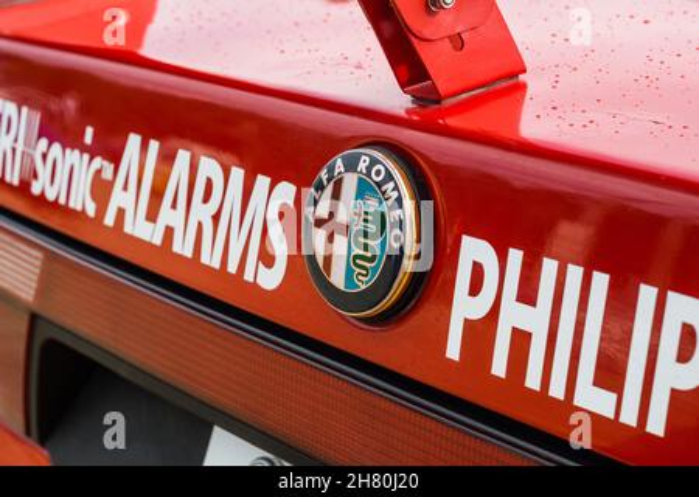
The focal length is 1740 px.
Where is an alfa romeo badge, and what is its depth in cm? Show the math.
Position in the image: (364, 233)
Opposite edges: (362, 149), (364, 319)
Span in the image = √((364 - 362)² + (319 - 149)²) = 170 px
Real span ≈ 7.4 cm
Distance from the camera = focal length × real span / span in the image = 1740 × 7.4 / 170 = 75.7 cm
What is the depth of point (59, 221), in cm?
94.7
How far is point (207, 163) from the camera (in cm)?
84.5
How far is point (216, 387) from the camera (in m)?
0.869
